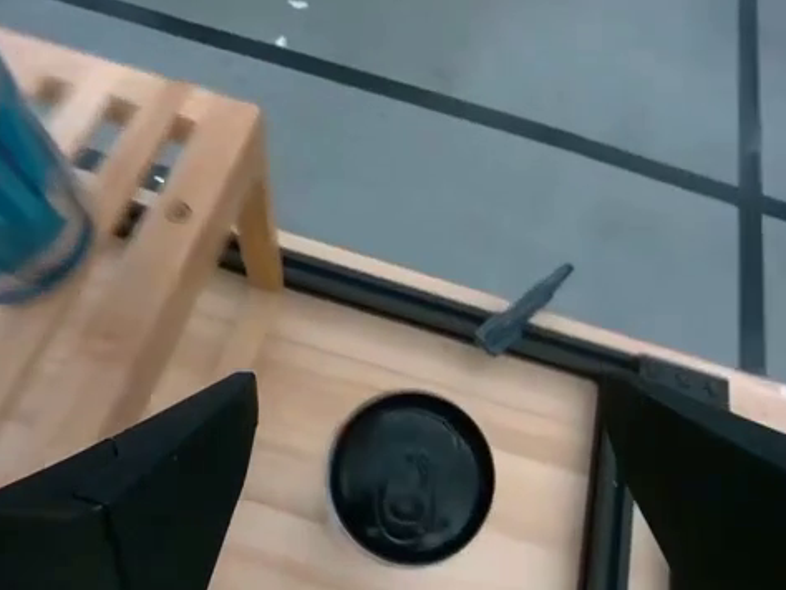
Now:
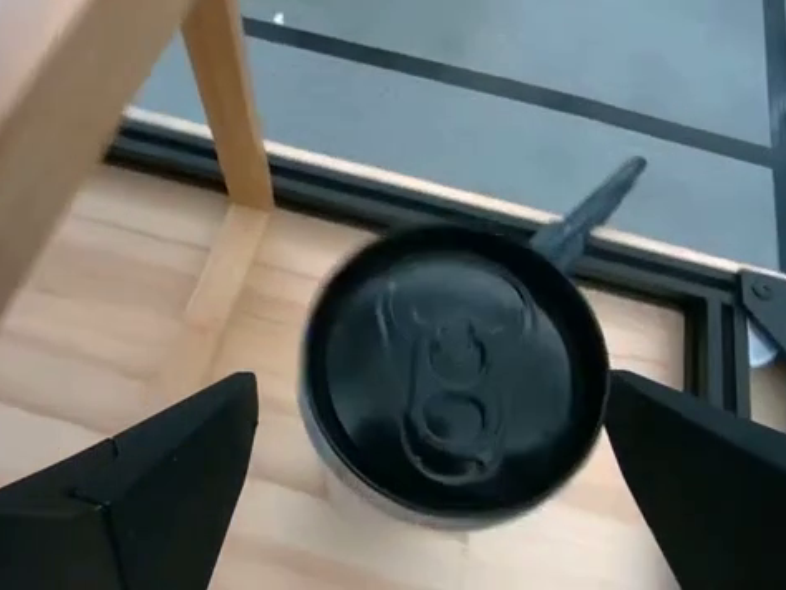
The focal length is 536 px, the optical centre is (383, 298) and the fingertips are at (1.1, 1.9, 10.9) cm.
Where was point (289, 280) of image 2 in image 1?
[293, 349]
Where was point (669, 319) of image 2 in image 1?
[585, 388]
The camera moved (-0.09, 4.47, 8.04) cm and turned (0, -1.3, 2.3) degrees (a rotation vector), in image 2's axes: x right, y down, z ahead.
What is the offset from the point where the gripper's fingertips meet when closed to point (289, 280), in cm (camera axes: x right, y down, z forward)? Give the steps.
Same point in image 1: (293, 349)
Lens distortion: small
Without the rotation = (293, 349) rotated by (0, 1.3, -2.3) degrees = (308, 352)
Shift in y = 352 − 280 = 72 px
Pixels from centre = 352 − 298 = 54 px
Depth = (focal length × move down − pixels from centre × move ahead) ÷ shift = (536 × 4.47 − 54 × 8.04) ÷ 72 = (2395.92 − 434.16) ÷ 72 = 1961.76 ÷ 72 = 27.2 cm
Right of the camera = (x − centre x) × depth ÷ focal length = (289 − 383) × 27.2 ÷ 536 = -4.8 cm
Down from the camera = (y − centre y) × depth ÷ focal length = (280 − 298) × 27.2 ÷ 536 = -0.9 cm
From the fingertips = (right, down, depth) − fingertips = (-4.8, -0.9, 27.2) − (1.1, 1.9, 10.9) = (-5.9, -2.8, 16.3) cm
Between the fingers? no
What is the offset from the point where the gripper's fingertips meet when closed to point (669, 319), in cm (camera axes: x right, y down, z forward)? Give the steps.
Same point in image 1: (585, 388)
Lens distortion: small
Without the rotation = (585, 388) rotated by (0, 1.3, -2.3) degrees = (603, 380)
Shift in x = 603 − 669 = -66 px
Pixels from centre = 603 − 383 = 220 px
Depth = (focal length × move right − pixels from centre × move ahead) ÷ shift = (536 × (-0.09) − 220 × 8.04) ÷ (-66) = (-48.24 − 1768.8) ÷ (-66) = -1817.04 ÷ (-66) = 27.5 cm
Right of the camera = (x − centre x) × depth ÷ focal length = (669 − 383) × 27.5 ÷ 536 = 14.7 cm
Down from the camera = (y − centre y) × depth ÷ focal length = (319 − 298) × 27.5 ÷ 536 = 1.1 cm
From the fingertips = (right, down, depth) − fingertips = (14.7, 1.1, 27.5) − (1.1, 1.9, 10.9) = (13.6, -0.8, 16.6) cm
Between the fingers? no
